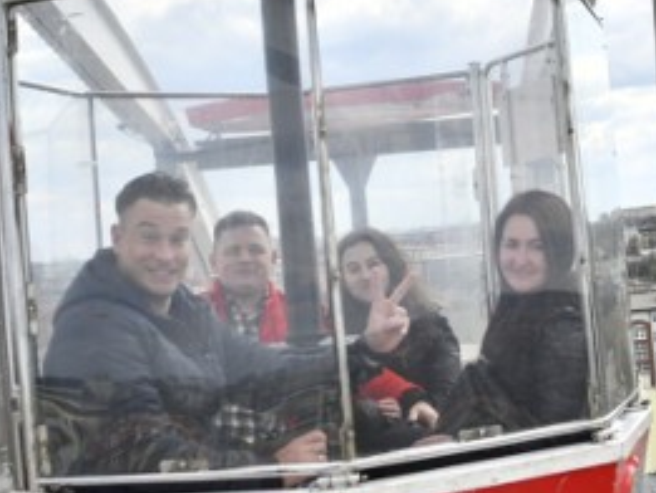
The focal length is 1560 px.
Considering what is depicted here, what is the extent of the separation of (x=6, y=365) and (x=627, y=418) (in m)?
1.60

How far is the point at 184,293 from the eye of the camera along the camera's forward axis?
12.3 ft

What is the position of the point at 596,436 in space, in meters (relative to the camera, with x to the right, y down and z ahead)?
(0.69, 0.49, 3.95)

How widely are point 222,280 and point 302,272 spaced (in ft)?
0.65

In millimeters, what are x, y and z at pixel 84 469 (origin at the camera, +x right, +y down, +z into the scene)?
(-576, 529, 3804)

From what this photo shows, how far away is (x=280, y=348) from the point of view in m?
3.69

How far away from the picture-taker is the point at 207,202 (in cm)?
373

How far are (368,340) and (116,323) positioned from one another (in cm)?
60

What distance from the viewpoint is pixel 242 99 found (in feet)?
12.1

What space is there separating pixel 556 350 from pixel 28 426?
4.29ft

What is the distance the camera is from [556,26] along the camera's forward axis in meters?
4.01

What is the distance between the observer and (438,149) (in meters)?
3.87

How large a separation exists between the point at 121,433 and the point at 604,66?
1713 mm

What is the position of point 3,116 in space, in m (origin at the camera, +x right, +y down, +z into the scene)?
(-0.76, -0.31, 3.79)

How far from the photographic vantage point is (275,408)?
12.1 feet

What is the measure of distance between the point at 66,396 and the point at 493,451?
1.04 metres

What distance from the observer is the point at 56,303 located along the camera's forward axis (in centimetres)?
383

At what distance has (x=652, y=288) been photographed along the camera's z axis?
4561 mm
